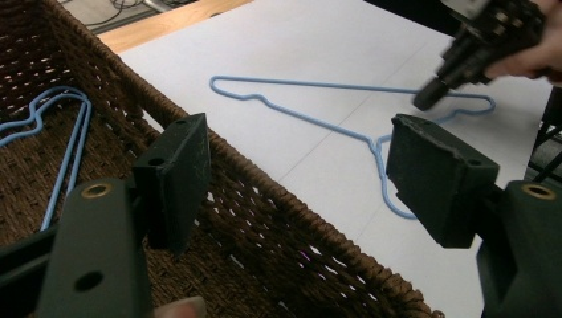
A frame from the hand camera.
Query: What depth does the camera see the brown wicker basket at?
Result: Somewhere near 18.8cm.
